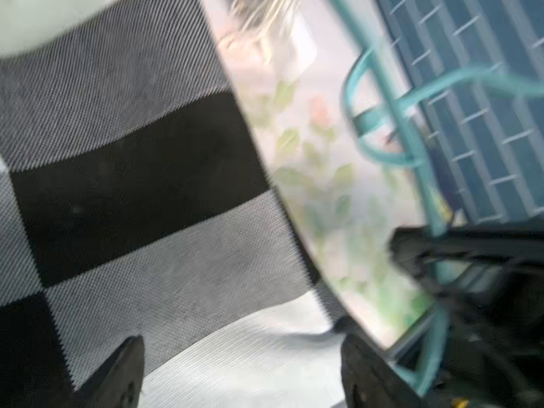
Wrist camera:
[request] How should I move, left or right, to get my gripper in line with the black-and-grey checked cloth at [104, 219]?
[reply] Left.
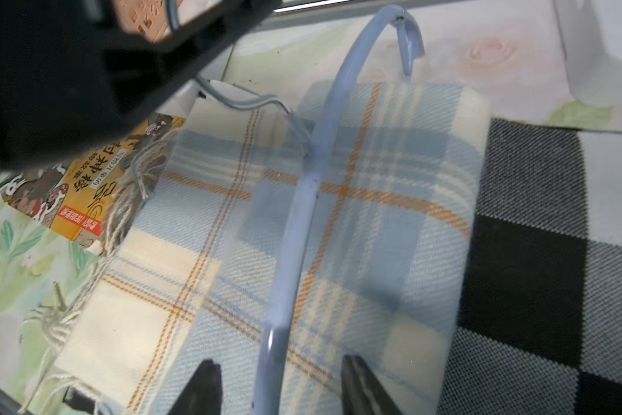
[request] How should I move, left or right, to get my gripper in line with the black-and-white knit cloth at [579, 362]?
[reply] Right.
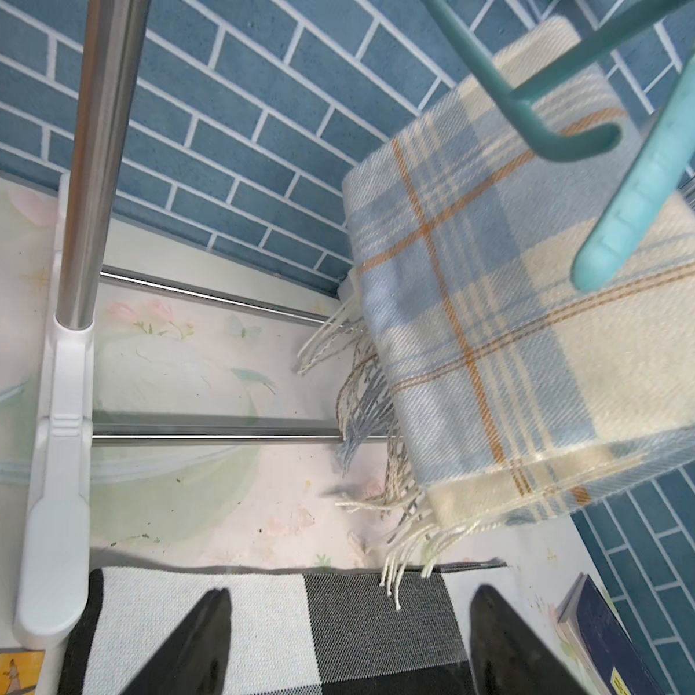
[request] How should I move, left or right, to get my gripper in line with the black-and-white knit cloth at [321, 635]?
[reply] Left.
